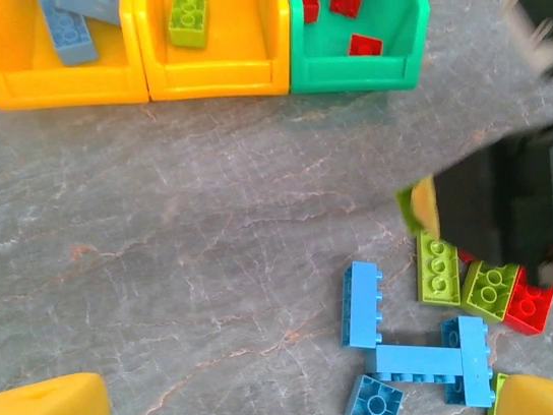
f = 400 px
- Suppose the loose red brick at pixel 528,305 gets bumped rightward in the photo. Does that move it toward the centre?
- no
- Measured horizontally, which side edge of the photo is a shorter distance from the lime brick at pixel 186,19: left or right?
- left
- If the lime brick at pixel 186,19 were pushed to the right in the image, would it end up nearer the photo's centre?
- yes
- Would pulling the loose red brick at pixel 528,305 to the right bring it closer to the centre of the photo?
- no
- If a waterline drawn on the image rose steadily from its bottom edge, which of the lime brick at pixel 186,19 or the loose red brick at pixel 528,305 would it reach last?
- the lime brick
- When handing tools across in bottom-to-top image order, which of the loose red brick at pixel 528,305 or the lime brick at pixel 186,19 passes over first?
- the loose red brick
